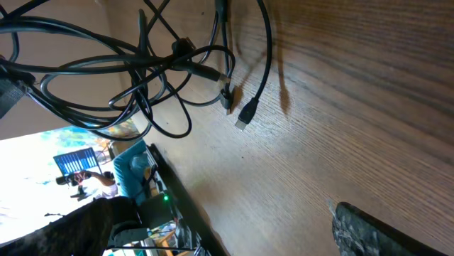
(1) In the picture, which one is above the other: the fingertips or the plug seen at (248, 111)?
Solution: the plug seen at (248, 111)
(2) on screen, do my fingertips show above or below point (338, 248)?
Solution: above
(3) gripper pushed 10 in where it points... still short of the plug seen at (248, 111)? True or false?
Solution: false
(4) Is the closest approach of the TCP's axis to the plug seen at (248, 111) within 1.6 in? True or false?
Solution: true
